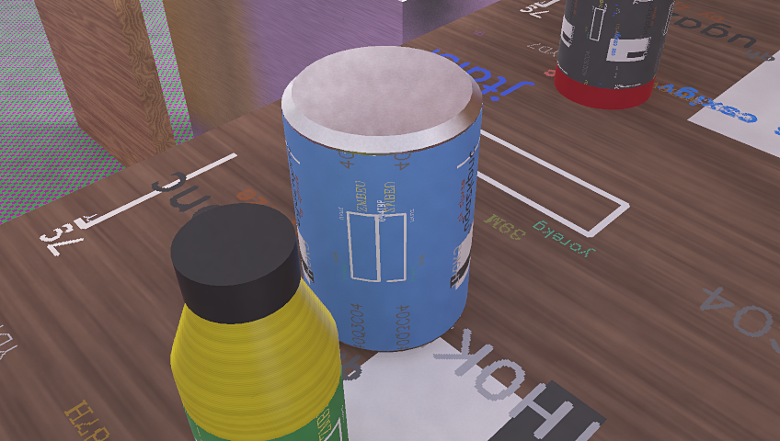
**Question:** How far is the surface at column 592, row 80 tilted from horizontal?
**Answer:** About 90 deg

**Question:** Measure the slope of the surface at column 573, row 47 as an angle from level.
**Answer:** About 90 deg

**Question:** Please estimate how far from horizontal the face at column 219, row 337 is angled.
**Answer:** About 68 deg

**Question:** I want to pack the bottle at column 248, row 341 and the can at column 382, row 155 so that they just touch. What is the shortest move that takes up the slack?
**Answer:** About 5 centimeters

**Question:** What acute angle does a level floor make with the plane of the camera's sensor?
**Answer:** About 50 deg

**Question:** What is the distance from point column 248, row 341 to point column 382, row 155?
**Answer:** About 8 centimeters

